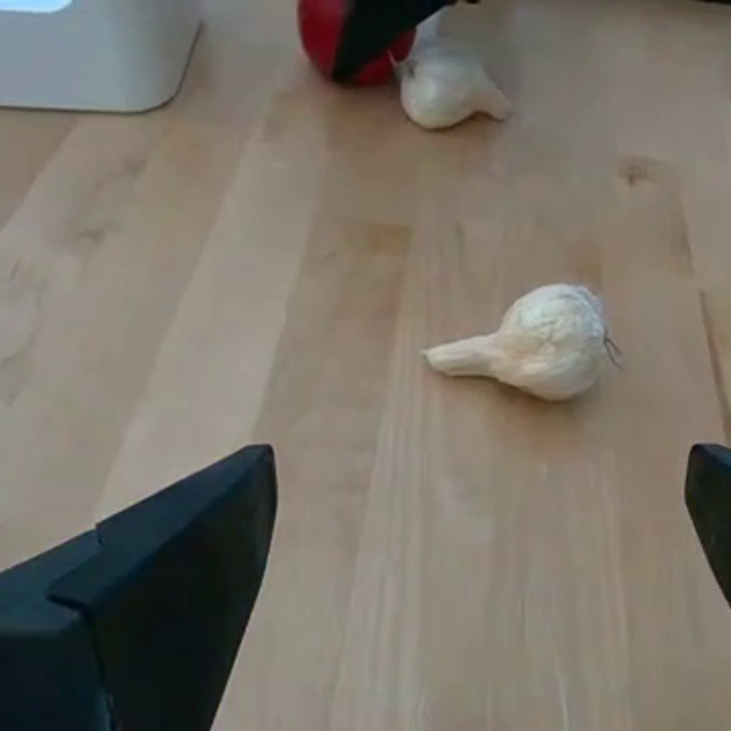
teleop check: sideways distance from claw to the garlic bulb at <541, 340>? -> Right 3.4 centimetres.
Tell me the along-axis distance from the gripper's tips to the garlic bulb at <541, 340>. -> 13.7 centimetres.
